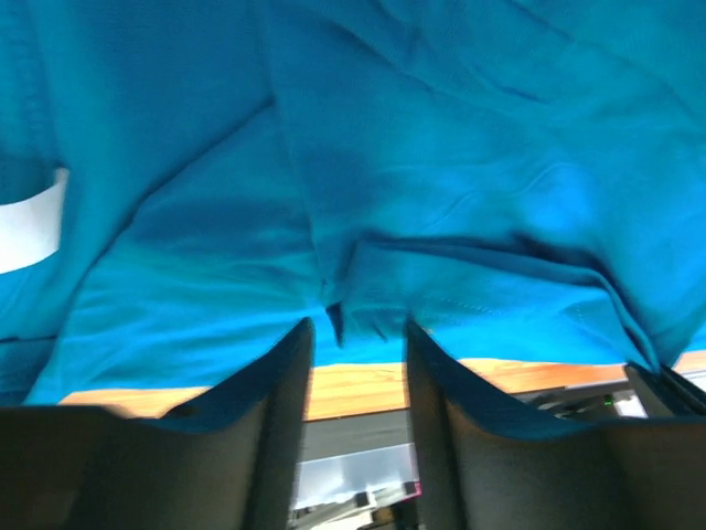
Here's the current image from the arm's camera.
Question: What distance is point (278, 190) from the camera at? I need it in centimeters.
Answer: 10.7 centimeters.

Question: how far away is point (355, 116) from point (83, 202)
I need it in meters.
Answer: 0.065 meters.

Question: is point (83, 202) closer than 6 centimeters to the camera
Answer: No.

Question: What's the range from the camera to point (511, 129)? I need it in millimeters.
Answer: 105 millimeters.

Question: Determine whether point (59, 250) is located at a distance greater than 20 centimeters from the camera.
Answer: No.

